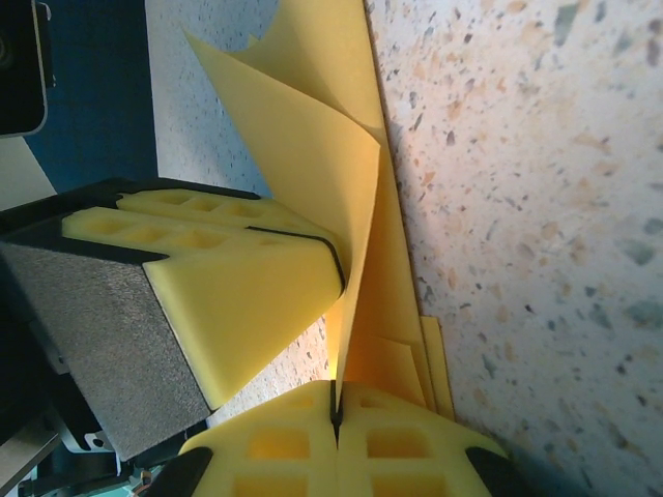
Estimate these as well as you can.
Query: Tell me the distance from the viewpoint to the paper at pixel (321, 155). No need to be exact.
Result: That's 0.10 metres.
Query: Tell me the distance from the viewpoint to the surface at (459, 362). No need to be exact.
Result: That's 0.07 metres.
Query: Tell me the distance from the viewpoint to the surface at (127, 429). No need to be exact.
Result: That's 0.09 metres.
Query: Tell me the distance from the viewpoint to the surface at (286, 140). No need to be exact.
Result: That's 0.11 metres.
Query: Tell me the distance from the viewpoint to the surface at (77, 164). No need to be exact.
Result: That's 0.54 metres.
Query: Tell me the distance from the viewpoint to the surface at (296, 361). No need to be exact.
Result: That's 0.15 metres.
